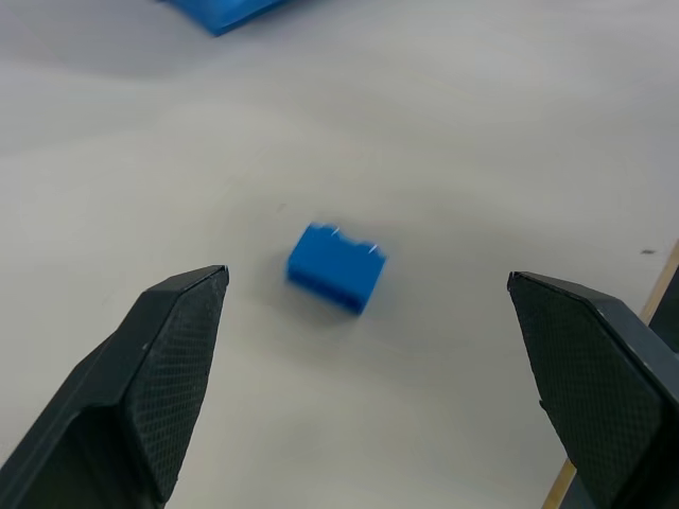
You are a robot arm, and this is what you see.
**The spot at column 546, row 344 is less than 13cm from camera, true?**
Yes.

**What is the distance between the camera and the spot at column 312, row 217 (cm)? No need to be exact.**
About 17cm.

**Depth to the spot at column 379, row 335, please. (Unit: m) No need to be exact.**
About 0.15m.

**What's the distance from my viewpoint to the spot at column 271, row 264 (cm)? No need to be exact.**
About 16cm.

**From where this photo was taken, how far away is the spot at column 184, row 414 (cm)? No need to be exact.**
About 7cm.

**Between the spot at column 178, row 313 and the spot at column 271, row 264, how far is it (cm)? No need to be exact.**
About 9cm.

